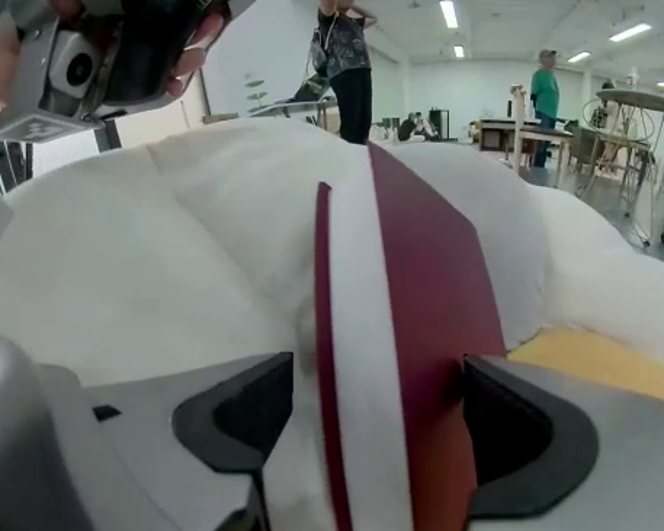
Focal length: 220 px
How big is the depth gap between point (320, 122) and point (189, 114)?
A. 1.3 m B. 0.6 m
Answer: B. 0.6 m
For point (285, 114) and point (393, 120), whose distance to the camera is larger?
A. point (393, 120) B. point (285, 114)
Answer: A. point (393, 120)
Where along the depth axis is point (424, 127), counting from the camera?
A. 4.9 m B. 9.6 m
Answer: A. 4.9 m
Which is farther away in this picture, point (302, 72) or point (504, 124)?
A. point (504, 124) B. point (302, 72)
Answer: B. point (302, 72)
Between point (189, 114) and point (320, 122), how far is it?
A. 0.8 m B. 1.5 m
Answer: B. 1.5 m
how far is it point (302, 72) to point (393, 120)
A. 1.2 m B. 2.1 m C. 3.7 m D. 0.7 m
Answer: C. 3.7 m
